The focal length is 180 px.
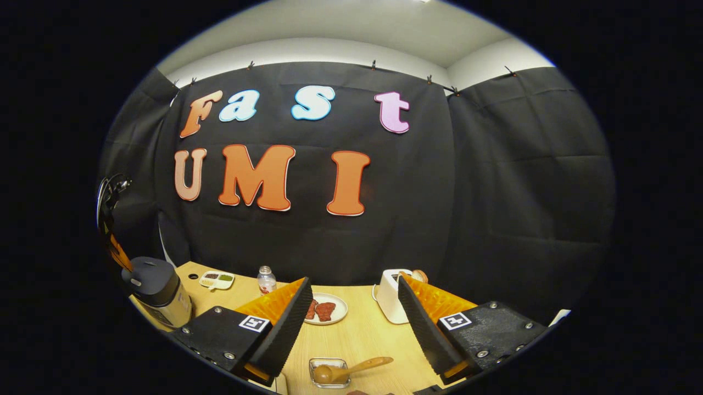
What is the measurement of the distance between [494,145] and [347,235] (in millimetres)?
820

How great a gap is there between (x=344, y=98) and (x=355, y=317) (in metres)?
1.029

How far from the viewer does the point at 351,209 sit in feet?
2.425

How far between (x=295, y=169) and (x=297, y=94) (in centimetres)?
42.9

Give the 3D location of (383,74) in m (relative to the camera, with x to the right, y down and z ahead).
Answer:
(0.171, -0.797, 0.731)

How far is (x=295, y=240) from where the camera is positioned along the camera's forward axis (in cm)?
70.8

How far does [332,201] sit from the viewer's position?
2.377ft

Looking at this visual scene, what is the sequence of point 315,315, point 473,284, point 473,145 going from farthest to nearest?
point 473,145 → point 473,284 → point 315,315

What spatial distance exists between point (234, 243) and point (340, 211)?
535 mm

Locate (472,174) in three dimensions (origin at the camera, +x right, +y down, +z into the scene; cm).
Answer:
(57.5, -14.3, 69.7)

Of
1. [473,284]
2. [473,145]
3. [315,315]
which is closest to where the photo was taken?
[315,315]

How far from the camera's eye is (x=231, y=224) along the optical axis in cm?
66.0

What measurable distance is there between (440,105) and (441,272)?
3.491 ft

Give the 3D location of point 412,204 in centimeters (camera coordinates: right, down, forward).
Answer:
(27.7, 2.1, 78.2)

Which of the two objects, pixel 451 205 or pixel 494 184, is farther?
pixel 451 205

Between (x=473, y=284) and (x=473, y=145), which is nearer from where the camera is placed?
(x=473, y=284)

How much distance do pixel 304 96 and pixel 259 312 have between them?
894mm

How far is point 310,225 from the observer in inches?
28.17

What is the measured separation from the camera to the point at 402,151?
30.03 inches

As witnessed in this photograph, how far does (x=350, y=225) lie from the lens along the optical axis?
743 millimetres

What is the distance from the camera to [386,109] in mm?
739

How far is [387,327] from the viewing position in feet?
1.371

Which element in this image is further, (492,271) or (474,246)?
(474,246)
